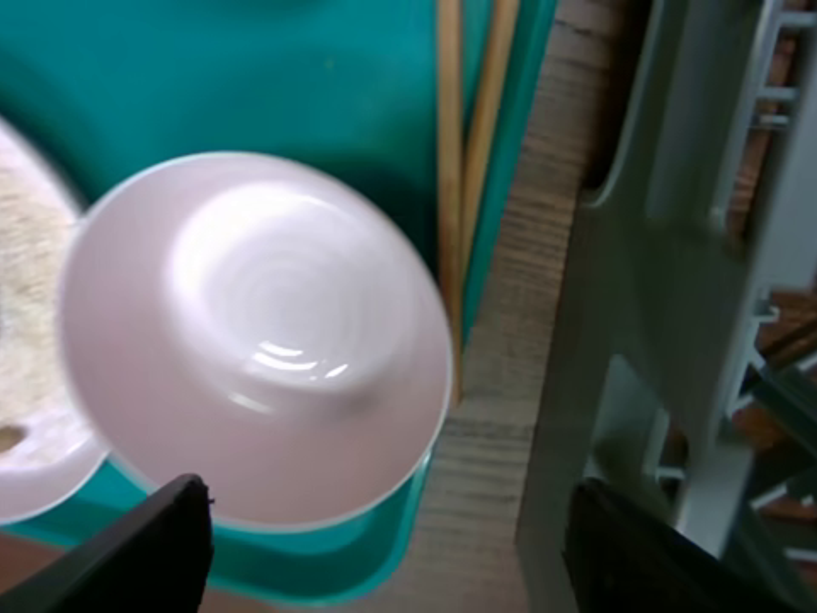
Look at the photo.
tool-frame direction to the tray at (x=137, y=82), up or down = up
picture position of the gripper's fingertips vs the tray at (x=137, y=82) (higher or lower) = lower
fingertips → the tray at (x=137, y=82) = 0.165 m
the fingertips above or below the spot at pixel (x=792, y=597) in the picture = above
